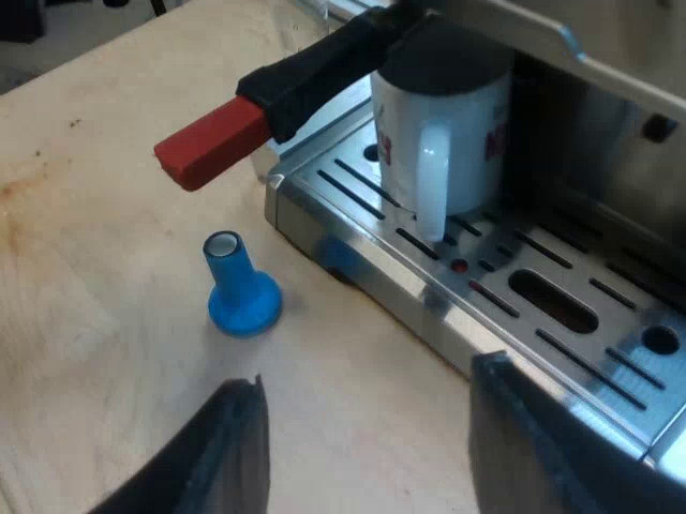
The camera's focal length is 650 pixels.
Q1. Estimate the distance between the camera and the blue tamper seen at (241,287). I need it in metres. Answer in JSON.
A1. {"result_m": 0.423}

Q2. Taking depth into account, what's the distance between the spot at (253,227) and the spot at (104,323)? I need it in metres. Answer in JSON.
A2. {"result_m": 0.128}

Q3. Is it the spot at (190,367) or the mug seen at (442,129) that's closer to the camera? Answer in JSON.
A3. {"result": "mug seen at (442,129)"}

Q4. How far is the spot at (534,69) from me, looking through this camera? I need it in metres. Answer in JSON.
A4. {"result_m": 0.380}

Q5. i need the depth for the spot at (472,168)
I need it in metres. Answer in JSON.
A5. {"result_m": 0.391}

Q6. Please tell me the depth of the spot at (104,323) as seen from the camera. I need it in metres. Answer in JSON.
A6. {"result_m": 0.464}

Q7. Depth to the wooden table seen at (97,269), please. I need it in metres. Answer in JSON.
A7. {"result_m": 0.497}

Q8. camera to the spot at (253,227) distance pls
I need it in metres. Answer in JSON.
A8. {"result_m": 0.505}

